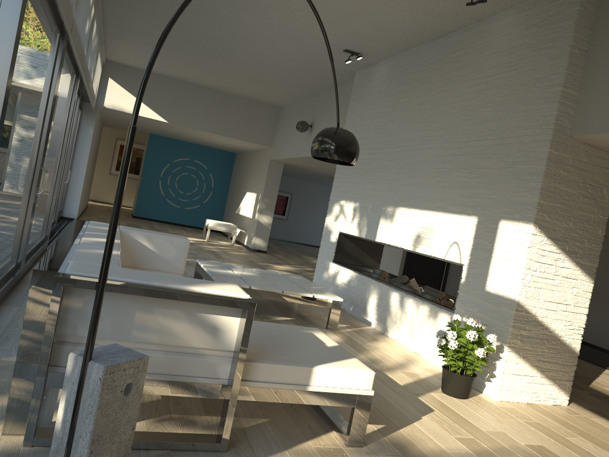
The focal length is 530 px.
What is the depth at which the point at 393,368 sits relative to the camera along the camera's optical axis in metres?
4.08

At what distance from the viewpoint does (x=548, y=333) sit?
387 centimetres

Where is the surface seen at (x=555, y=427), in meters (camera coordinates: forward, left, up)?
(3.43, -1.63, -1.34)

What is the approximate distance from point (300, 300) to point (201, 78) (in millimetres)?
6166

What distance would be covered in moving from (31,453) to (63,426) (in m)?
0.42

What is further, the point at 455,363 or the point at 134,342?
the point at 455,363

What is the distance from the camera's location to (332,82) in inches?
316

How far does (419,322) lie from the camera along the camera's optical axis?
479cm

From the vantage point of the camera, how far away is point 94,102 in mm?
9302

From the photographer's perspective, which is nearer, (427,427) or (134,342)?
(134,342)

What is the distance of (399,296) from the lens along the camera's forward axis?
16.9ft

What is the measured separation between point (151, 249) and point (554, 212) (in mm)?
2995

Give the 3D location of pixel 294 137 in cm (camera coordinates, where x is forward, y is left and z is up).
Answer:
(970, 18, 154)

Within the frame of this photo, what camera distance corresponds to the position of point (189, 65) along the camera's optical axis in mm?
8812

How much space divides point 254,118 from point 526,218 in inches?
306

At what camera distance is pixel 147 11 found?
6.41 metres

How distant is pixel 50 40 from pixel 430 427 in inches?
146

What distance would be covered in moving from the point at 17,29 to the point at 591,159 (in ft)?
12.3

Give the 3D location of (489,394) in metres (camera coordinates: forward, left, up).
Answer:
(3.81, -1.34, -1.25)

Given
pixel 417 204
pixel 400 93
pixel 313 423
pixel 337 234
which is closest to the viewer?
pixel 313 423

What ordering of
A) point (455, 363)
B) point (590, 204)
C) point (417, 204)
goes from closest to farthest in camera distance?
point (455, 363), point (590, 204), point (417, 204)

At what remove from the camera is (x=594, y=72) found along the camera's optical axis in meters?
3.67

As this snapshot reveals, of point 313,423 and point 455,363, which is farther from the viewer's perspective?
point 455,363
